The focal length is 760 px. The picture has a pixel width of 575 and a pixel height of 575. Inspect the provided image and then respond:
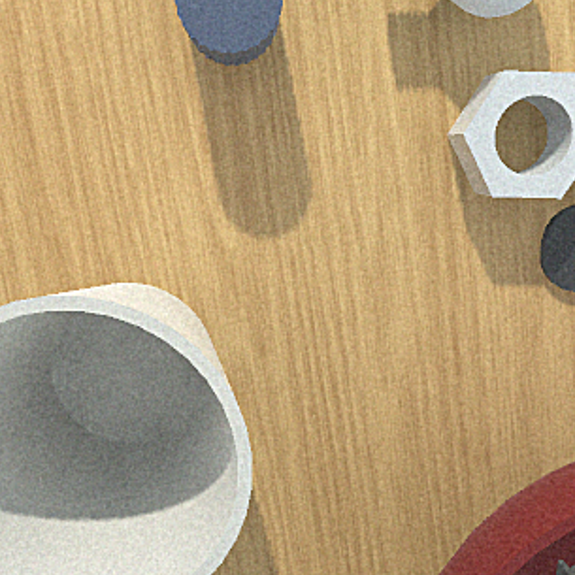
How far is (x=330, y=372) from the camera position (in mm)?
231

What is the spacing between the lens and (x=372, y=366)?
0.759ft

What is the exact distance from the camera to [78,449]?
216 millimetres

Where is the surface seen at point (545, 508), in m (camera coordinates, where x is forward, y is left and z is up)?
(0.175, -0.059, -0.051)

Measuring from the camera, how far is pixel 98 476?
0.21 metres

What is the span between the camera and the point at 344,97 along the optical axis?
21.6cm

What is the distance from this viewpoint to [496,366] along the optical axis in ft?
0.77

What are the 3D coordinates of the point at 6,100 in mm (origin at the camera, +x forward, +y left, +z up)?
(212, 79, 52)

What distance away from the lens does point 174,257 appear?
0.22m

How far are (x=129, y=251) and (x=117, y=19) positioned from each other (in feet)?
0.21

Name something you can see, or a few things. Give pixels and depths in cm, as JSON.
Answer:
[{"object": "cup", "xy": [76, 457], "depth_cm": 21.3}, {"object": "cap", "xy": [229, 0], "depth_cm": 18.1}, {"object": "nut", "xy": [560, 144], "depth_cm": 21.1}]

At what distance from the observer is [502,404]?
23.6cm
